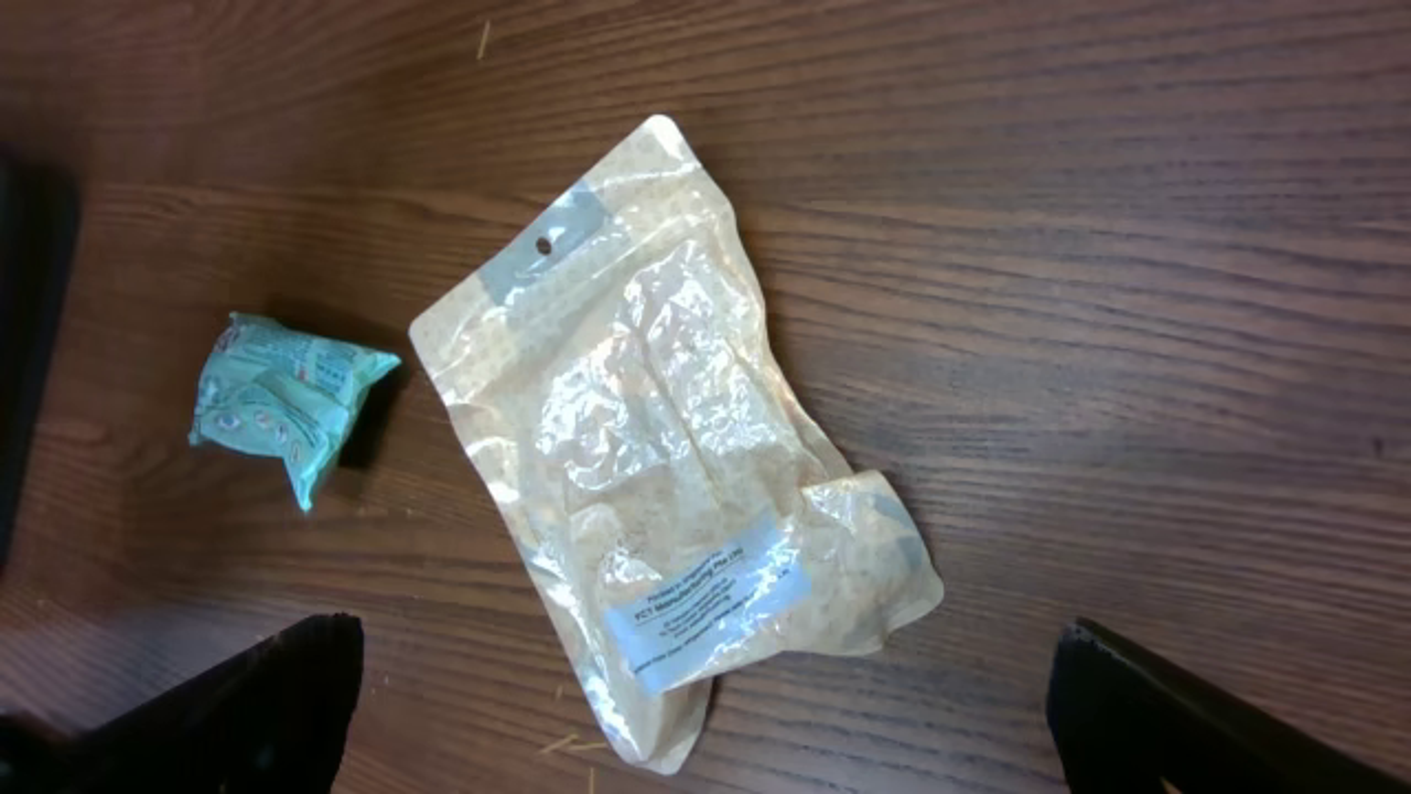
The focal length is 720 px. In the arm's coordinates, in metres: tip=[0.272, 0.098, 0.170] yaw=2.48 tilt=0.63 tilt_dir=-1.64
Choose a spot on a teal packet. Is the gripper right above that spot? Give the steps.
Teal packet: at (287, 378)
Spot straight below the gripper: (879, 535)
Error right in the image: about -0.291 m
Error up in the image: about 0.064 m
Image right, in the arm's axes = (cos(yaw), sin(yaw)) = (cos(2.48), sin(2.48)) = (-0.789, 0.614)
Image up, in the arm's axes = (-sin(yaw), cos(yaw)) = (-0.614, -0.789)
Move = error right * image right + error up * image up = -0.291 * (-0.789, 0.614) + 0.064 * (-0.614, -0.789) = (0.190, -0.229) m
Goal = tip + move = (0.272, 0.098) + (0.190, -0.229) = (0.462, -0.131) m
Distance to move = sqrt(0.190^2 + (-0.229)^2) = 0.298 m
Lined up (within 0.02 m)? 0.298 >= 0.02, so no
